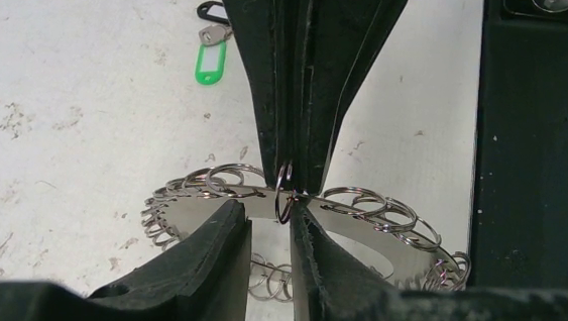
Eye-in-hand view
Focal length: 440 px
Q1. Report the depth value at the surface at [420, 280]. Roughly is fine.
A1. 0.17 m

Q2. Can you see whether the white table located at [9, 64] or the surface at [554, 194] is farther from the camera?
A2. The white table located at [9, 64]

Q3. Using depth, how far is the white table located at [9, 64] from the surface at [528, 96]? Roughly is fine.
A3. 0.43 m

Q4. Estimate the true distance between the surface at [185, 170] and the surface at [185, 277]. Roughly is fine.
A4. 0.23 m

